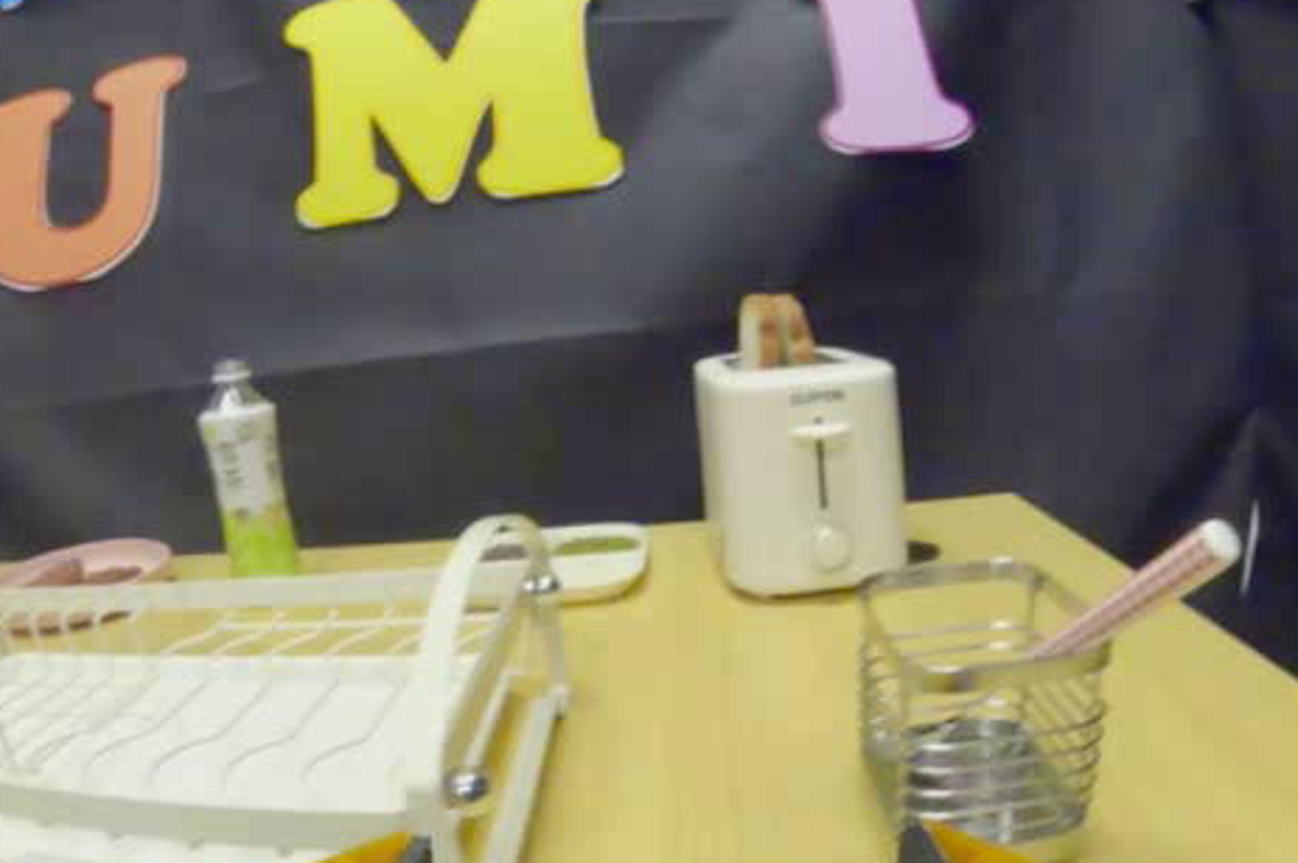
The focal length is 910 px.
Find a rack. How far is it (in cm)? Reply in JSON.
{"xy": [121, 741], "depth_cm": 39.9}
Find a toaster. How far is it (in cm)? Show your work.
Location: (800, 469)
Opposite edges: (705, 477), (901, 465)
Size in the image = √((901 − 705)² + (477 − 465)²) = 196 px
True size ≈ 12.9 cm
Depth = focal length × true size / size in the image = 910 × 12.9 / 196 = 59.9 cm
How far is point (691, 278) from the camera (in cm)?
87.4
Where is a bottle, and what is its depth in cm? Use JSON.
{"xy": [242, 474], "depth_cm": 65.1}
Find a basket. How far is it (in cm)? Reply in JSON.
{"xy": [985, 707], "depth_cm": 27.1}
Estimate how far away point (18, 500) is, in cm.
87.2
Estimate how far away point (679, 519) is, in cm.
91.5
